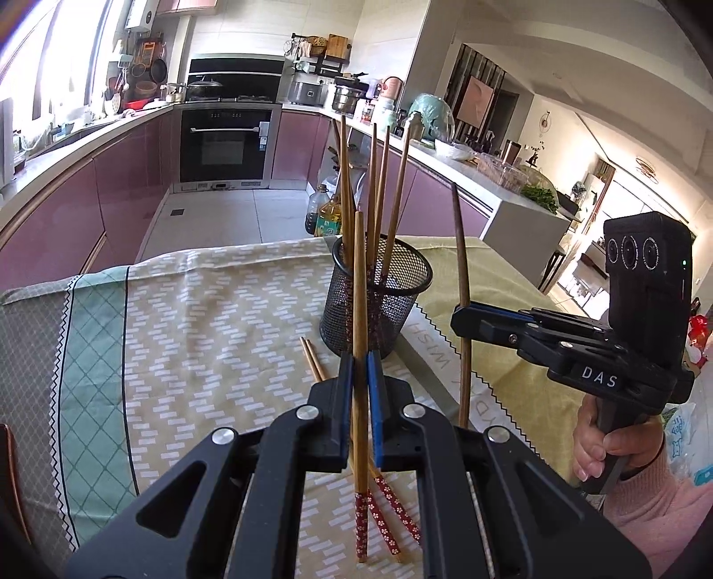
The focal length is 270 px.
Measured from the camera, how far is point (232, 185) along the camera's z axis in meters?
2.096

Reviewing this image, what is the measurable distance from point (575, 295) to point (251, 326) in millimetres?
4854

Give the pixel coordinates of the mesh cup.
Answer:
[379, 303]

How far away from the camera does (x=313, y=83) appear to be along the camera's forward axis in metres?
1.915

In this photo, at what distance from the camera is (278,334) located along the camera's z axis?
260 mm

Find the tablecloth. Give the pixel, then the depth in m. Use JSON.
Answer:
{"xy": [200, 321], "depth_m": 0.240}

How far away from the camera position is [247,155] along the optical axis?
6.474 ft

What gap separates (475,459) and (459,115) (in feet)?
13.034

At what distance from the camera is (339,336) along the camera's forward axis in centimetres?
25.1

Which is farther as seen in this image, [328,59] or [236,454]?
[328,59]

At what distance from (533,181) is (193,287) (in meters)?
2.456

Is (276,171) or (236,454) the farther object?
(276,171)

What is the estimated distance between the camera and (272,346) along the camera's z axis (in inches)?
9.75

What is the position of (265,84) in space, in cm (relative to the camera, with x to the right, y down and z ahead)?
(-84.5, -186.1, 189.7)

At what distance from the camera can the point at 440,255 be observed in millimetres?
461

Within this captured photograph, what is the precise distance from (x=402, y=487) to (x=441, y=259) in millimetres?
367

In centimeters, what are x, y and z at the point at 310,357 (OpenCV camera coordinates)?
(-4.4, 6.5, 24.8)

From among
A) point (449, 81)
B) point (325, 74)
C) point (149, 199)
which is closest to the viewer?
point (149, 199)

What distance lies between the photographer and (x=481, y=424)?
22.8cm
